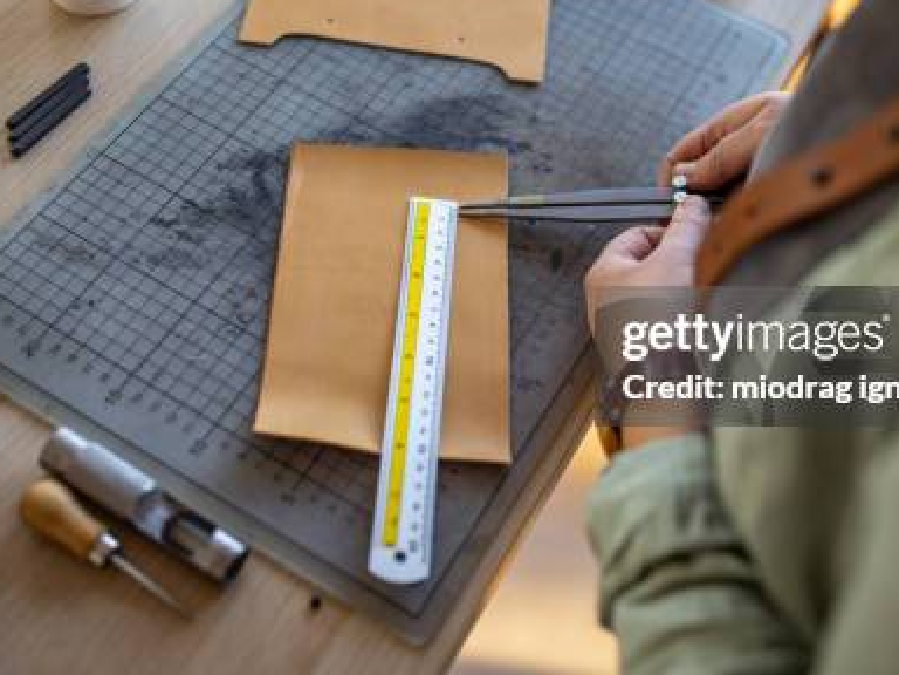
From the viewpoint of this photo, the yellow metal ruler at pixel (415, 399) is seven hundred seventy-one millimetres away.
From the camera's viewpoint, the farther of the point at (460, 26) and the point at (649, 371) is the point at (460, 26).
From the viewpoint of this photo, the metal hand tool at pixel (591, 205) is eight hundred fifty millimetres away.
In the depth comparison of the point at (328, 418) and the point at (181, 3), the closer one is the point at (328, 418).
